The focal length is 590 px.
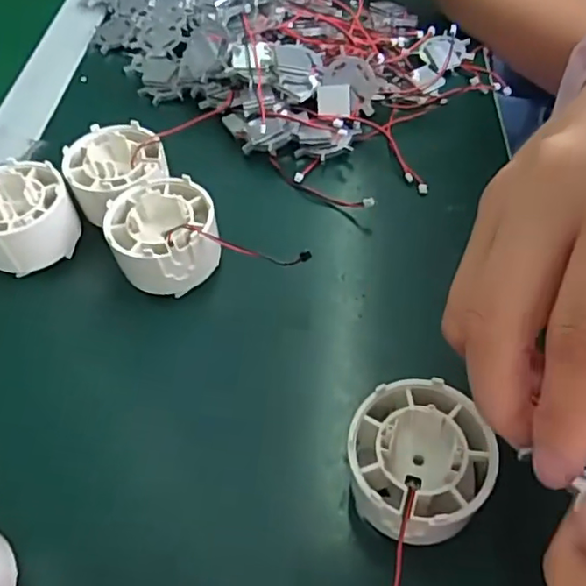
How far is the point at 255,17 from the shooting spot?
37.0 cm

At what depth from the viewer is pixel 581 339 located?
138 mm

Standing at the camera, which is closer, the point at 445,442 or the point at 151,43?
the point at 445,442

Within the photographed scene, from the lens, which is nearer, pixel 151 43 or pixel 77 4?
pixel 151 43

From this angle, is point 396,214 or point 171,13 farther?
point 171,13

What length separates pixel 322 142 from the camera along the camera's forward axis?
1.166 feet

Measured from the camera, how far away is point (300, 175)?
346 millimetres

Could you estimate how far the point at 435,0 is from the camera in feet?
1.471

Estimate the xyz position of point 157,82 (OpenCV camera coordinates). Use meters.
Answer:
(-0.094, -0.146, 0.407)

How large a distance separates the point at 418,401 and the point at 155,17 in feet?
1.219

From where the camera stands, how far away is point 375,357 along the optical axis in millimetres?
271

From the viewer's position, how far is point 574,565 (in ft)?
0.486

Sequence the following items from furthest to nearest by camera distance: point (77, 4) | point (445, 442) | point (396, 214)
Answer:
point (77, 4), point (396, 214), point (445, 442)

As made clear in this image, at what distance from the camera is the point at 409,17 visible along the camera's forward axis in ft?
1.431

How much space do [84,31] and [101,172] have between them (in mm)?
224

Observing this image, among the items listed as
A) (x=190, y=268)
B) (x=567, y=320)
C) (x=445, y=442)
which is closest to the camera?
(x=567, y=320)

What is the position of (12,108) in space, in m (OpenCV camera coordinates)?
(-0.192, -0.127, 0.409)

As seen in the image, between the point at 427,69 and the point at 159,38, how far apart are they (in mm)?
199

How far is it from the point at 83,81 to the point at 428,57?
247mm

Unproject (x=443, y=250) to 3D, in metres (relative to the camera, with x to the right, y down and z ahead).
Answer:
(0.081, -0.023, 0.314)

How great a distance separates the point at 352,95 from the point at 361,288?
13.3 cm

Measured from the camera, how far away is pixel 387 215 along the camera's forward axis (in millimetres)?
333

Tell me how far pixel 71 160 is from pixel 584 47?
0.256 m
